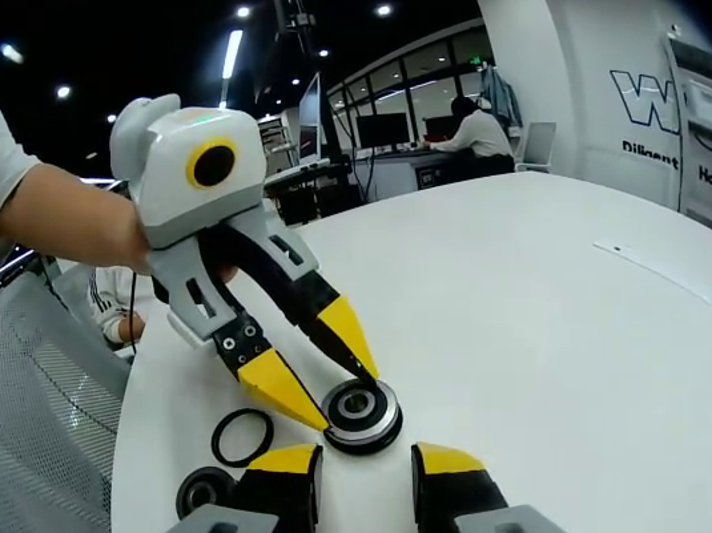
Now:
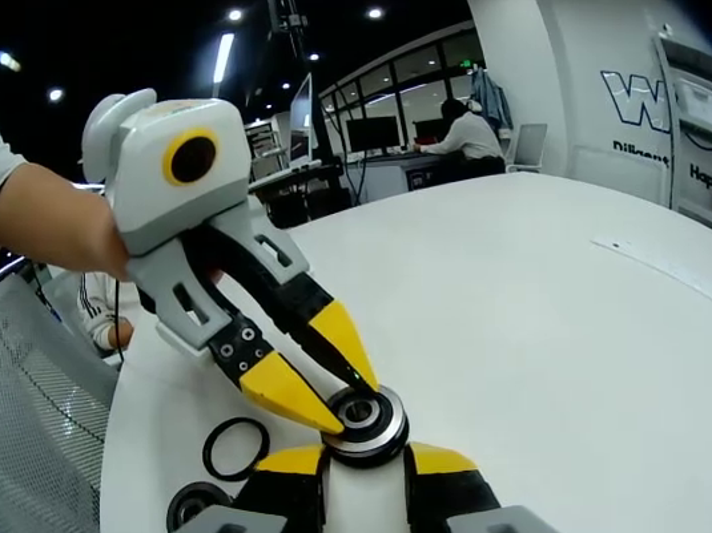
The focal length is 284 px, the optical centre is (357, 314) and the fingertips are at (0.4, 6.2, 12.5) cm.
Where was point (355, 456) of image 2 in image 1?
[351, 444]
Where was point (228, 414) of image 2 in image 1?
[236, 404]
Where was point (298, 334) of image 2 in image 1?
[307, 326]
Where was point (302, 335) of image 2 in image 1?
[311, 328]
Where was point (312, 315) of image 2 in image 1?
[320, 309]
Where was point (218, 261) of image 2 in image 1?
[234, 258]
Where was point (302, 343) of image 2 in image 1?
[310, 335]
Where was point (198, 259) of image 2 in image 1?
[212, 257]
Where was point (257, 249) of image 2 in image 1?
[271, 247]
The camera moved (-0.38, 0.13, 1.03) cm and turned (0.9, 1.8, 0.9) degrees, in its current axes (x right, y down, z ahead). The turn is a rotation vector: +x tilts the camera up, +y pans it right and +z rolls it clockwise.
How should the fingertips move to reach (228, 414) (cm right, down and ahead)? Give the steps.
In image 1: (236, 404)
Lens distortion: too large to triangulate
Depth ~ 16.2 cm
Right of the camera ~ -8.4 cm
Down from the camera ~ 6.4 cm
From the fingertips = (right, down, depth) - fingertips = (-8.4, 6.4, 16.2) - (0.4, 6.2, 12.5) = (-8.8, 0.2, 3.7) cm
Between the fingers? no
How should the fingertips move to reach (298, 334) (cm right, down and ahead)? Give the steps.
In image 1: (307, 326)
Lens distortion: small
With the camera's turn undone = (307, 326) rotated by (-0.9, -1.8, -0.9) degrees = (298, 331)
Parallax in y = 331 - 334 = -3 px, too small to triangulate
Depth ~ 14.0 cm
Right of the camera = (x - centre x) * depth / focal length = (298 - 357) * 14.0 / 284 = -2.9 cm
Down from the camera = (y - centre y) * depth / focal length = (334 - 314) * 14.0 / 284 = 1.0 cm
From the fingertips = (right, down, depth) - fingertips = (-2.9, 1.0, 14.0) - (0.4, 6.2, 12.5) = (-3.3, -5.2, 1.5) cm
Between the fingers? no
